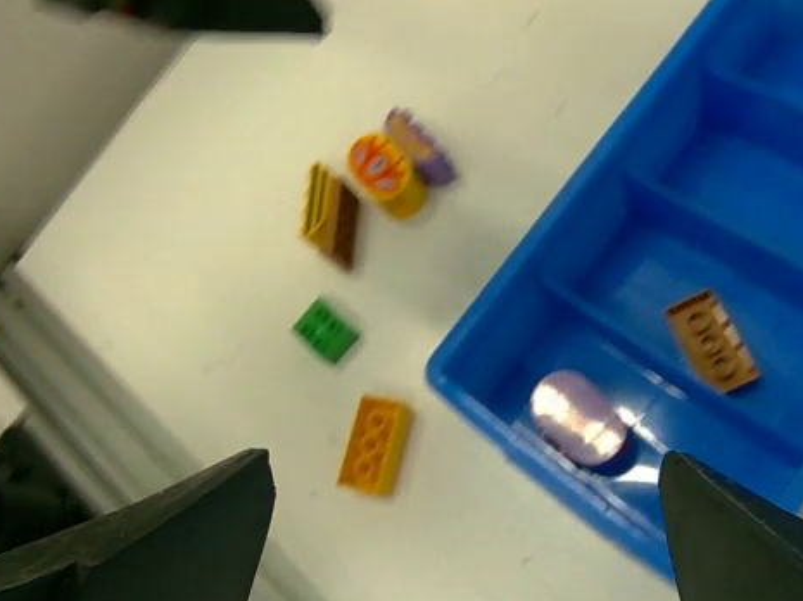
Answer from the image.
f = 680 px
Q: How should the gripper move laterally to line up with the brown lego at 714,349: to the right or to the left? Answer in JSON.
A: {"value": "right"}
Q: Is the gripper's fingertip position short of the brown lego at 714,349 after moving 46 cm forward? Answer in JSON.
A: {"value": false}
